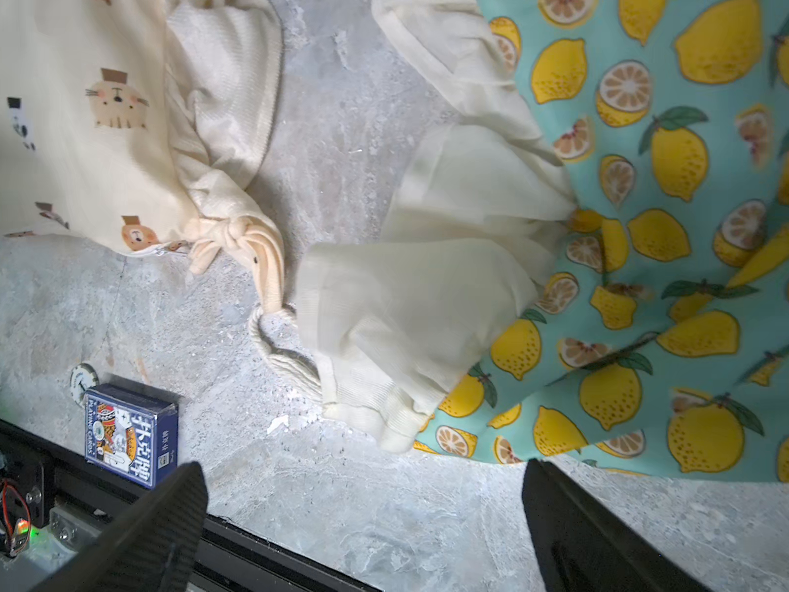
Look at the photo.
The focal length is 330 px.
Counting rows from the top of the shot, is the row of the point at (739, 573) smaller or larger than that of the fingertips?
Larger

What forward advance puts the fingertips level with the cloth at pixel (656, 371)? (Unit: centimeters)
About 3.2cm

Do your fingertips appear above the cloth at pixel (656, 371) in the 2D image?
No

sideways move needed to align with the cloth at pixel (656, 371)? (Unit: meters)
Right: 0.108m

